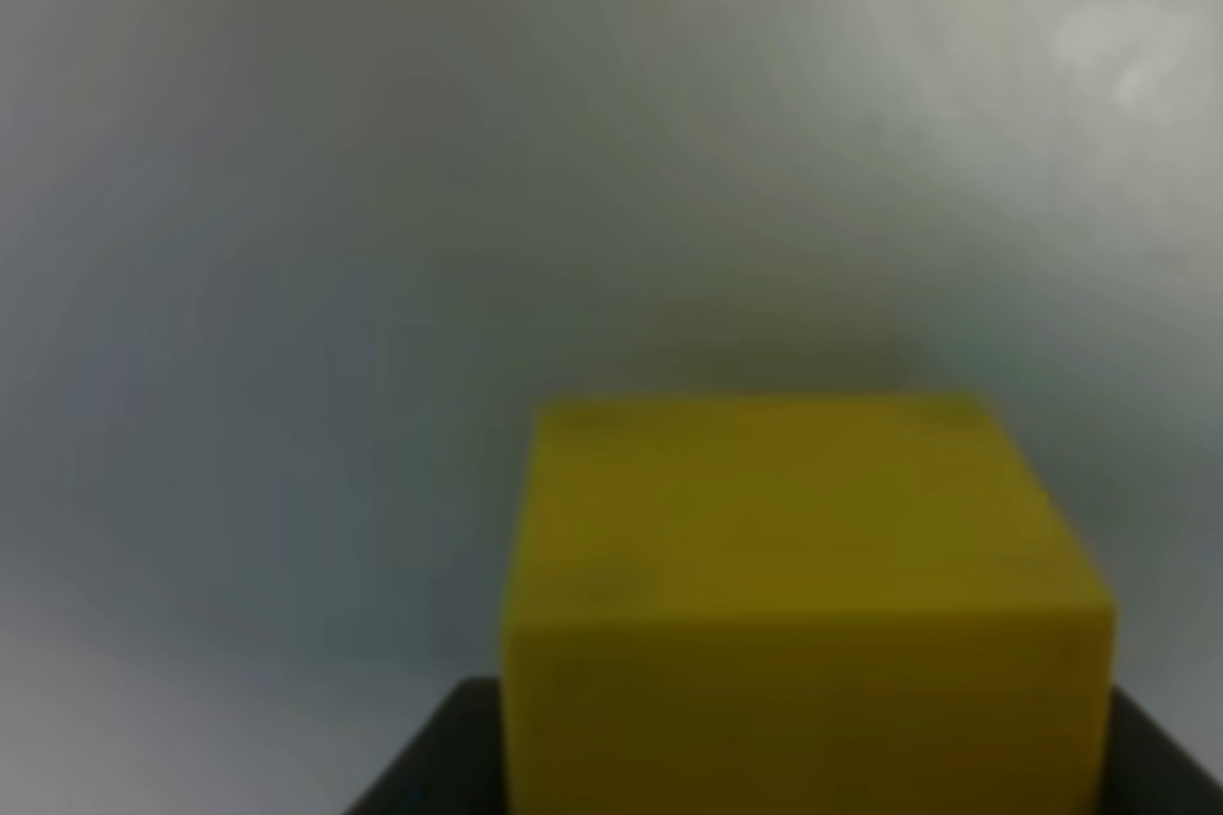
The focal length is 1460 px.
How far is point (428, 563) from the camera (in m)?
0.16
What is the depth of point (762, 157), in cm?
14.3
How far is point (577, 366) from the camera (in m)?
0.15
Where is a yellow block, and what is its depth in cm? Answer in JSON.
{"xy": [861, 799], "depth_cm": 10.6}
